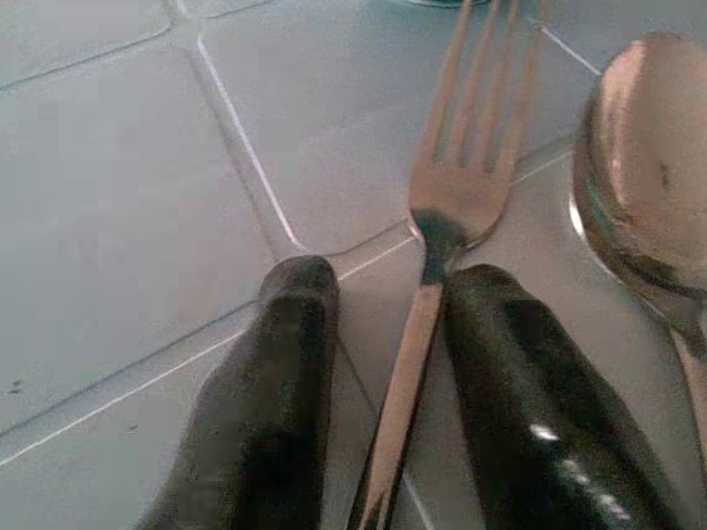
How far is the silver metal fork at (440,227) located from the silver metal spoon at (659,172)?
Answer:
approximately 5 centimeters
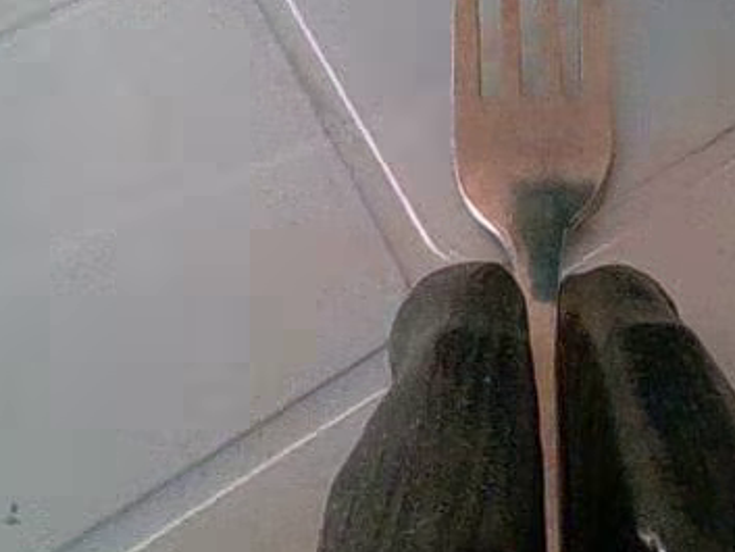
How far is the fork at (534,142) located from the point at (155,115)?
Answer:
approximately 6 centimeters
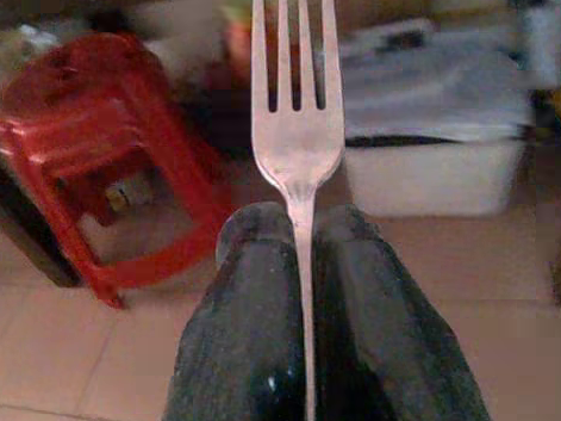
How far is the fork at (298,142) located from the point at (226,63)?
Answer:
approximately 109 centimeters
